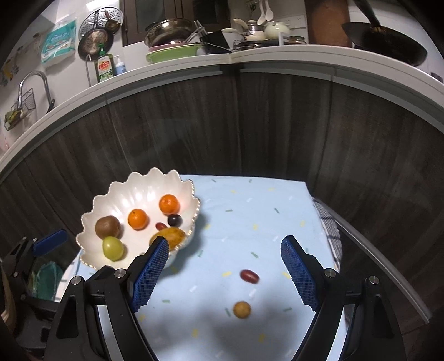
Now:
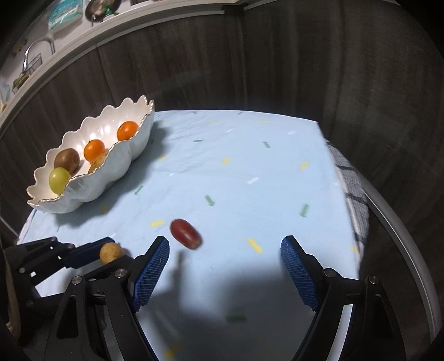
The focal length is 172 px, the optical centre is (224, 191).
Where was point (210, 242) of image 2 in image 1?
[262, 278]
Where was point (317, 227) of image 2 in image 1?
hidden
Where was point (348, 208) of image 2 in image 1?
[329, 244]
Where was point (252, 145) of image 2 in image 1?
[268, 212]
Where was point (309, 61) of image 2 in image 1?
[299, 133]
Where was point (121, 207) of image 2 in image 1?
[192, 267]
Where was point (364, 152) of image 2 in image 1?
[338, 200]
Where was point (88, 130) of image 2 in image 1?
[118, 196]
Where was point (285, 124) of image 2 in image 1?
[285, 190]
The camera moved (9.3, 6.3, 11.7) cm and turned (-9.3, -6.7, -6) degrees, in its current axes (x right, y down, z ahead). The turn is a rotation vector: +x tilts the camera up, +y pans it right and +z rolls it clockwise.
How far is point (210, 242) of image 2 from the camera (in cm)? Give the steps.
In image 1: (262, 278)
Lens distortion: too large to triangulate
Estimated depth: about 14.5 cm
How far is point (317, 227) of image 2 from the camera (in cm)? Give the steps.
In image 1: hidden, so can't triangulate
Estimated depth: about 13.5 cm
